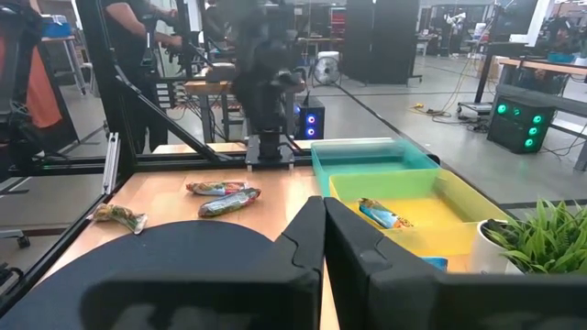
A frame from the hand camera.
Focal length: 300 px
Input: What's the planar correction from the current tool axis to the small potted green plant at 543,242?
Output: right 26.3 cm, down 13.8 cm
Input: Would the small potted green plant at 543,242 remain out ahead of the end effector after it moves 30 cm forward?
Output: no
